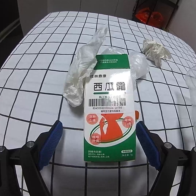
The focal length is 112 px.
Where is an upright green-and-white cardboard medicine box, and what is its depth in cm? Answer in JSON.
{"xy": [110, 109], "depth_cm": 10.8}
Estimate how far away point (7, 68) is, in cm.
16.7
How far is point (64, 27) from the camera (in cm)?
27.8
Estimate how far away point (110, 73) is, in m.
0.12
